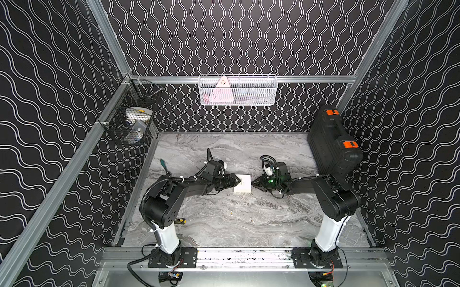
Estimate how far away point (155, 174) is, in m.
1.03
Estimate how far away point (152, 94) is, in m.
0.94
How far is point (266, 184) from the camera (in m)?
0.88
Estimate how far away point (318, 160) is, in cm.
101.5
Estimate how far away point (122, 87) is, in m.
0.88
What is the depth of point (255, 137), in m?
1.21
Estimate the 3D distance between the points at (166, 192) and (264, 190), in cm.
50.4
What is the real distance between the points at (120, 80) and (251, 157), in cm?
80.8
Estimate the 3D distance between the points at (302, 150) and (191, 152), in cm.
71.3
